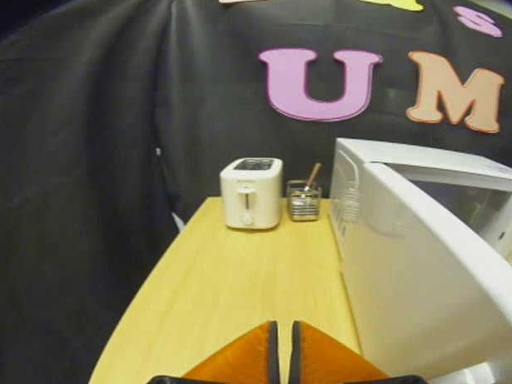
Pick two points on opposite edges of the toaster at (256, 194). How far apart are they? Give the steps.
Physical size ~ 12.9 cm
Endpoints: (221, 194), (280, 194)
Size in pixels = 280 - 221 = 59 px
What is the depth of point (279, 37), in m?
0.56
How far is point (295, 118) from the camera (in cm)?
67.8
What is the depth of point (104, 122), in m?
0.48
